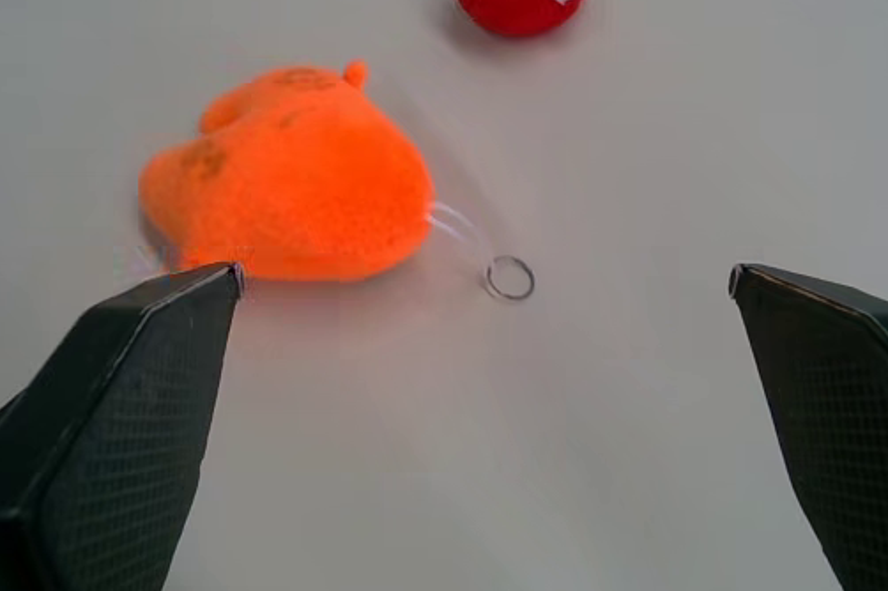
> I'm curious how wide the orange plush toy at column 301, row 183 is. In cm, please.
about 8.3cm
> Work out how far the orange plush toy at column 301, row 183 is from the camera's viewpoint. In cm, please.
about 21.0cm
